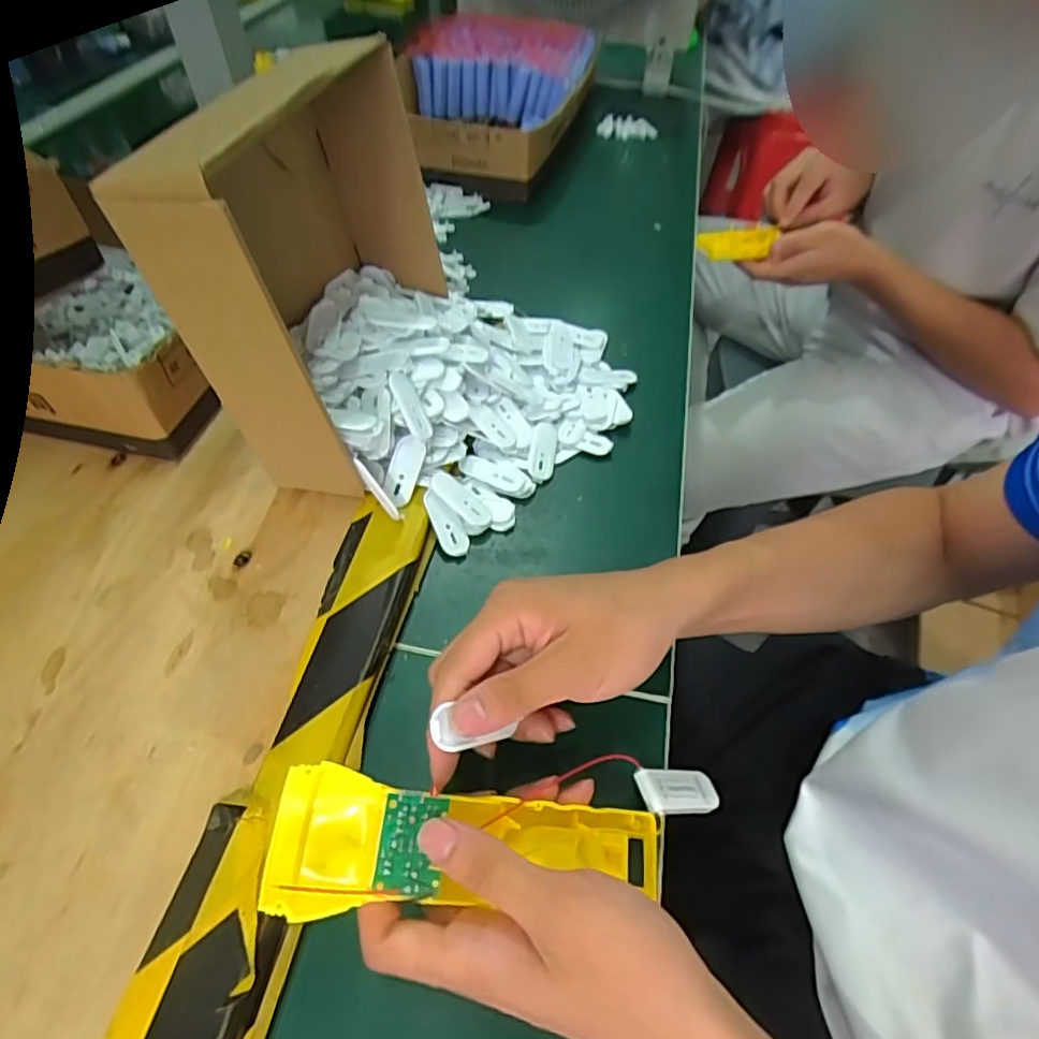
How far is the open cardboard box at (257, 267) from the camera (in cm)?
39.3
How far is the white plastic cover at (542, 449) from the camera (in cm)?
44.3
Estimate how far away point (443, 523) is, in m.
0.397
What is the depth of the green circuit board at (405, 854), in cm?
23.8
